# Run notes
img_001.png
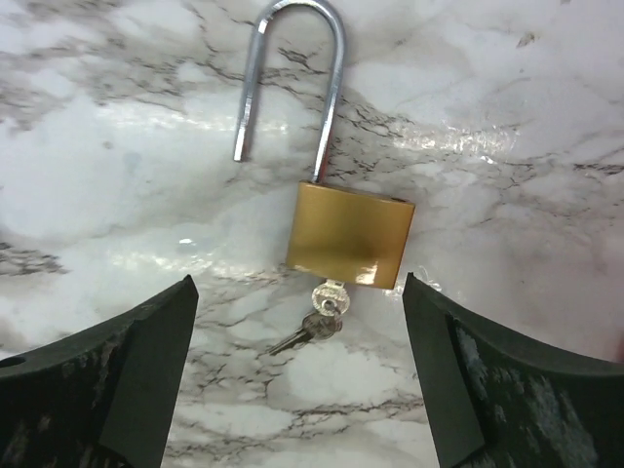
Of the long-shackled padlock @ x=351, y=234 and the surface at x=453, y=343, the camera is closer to the surface at x=453, y=343.
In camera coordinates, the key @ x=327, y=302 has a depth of 0.212 m.
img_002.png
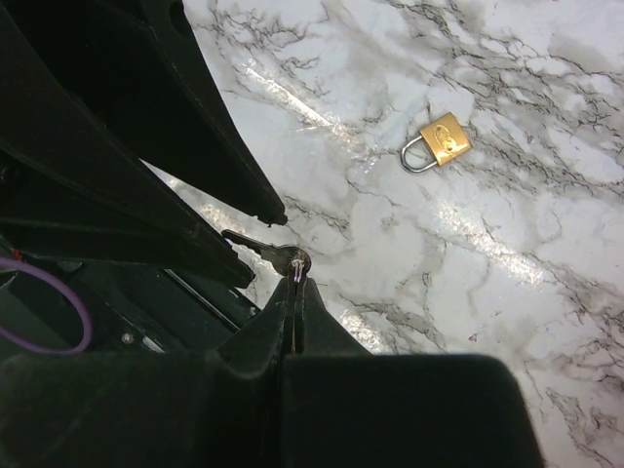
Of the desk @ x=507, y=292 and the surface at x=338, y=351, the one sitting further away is the desk @ x=507, y=292.
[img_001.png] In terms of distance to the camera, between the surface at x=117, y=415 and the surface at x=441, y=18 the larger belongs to the surface at x=441, y=18.
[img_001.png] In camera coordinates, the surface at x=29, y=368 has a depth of 0.068 m.
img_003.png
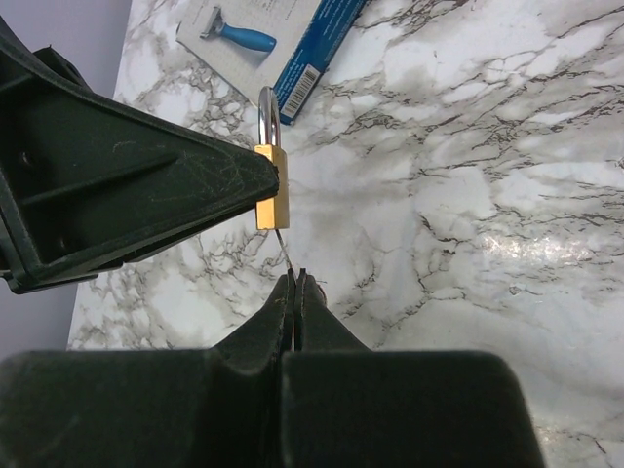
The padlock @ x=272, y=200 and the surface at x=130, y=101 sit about 0.484 m from each other.
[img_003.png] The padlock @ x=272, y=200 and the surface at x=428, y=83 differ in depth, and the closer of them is the padlock @ x=272, y=200.
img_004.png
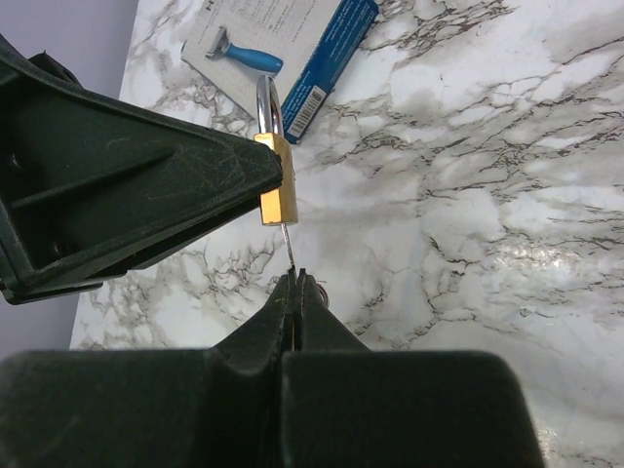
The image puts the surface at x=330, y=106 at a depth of 0.286 m.
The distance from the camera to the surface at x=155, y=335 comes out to 0.399 m.
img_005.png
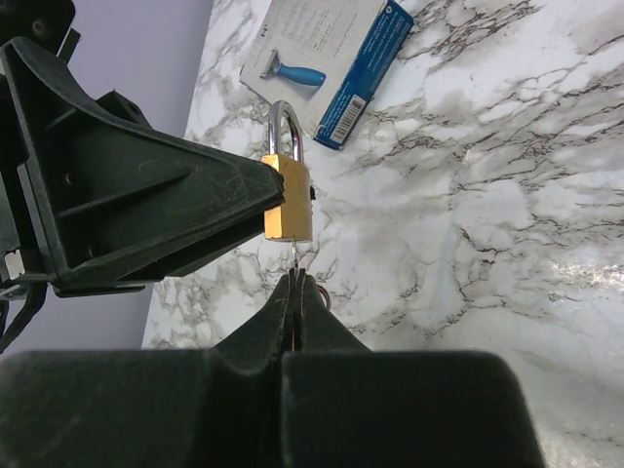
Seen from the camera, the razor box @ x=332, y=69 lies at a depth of 0.300 m.
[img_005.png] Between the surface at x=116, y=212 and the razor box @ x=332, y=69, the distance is 0.217 m.
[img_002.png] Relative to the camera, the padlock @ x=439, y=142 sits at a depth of 0.329 m.
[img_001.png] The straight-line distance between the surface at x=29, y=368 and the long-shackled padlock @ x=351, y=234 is 0.139 m.
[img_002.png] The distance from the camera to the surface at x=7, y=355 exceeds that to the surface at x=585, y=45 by 0.084 m.
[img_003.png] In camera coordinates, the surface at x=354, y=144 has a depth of 0.257 m.
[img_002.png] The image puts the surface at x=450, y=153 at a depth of 0.330 m.
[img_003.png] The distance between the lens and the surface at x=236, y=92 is 0.356 m.
